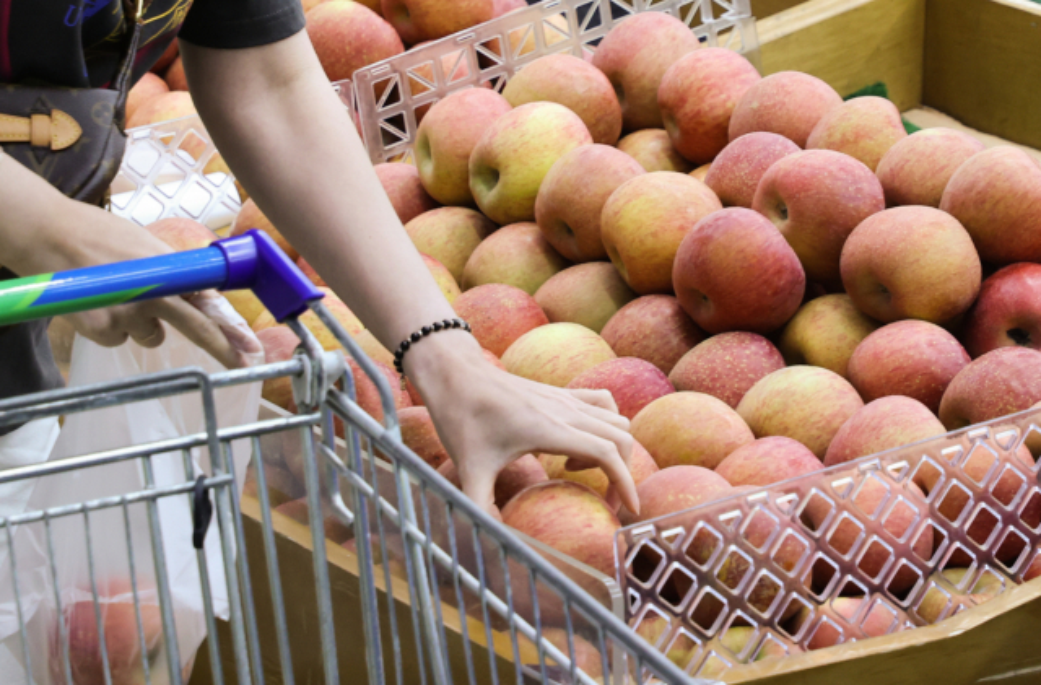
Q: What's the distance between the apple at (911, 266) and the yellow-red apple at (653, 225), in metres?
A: Approximately 0.186m.
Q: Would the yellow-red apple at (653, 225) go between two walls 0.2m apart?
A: Yes.
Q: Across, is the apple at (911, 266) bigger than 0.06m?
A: Yes.
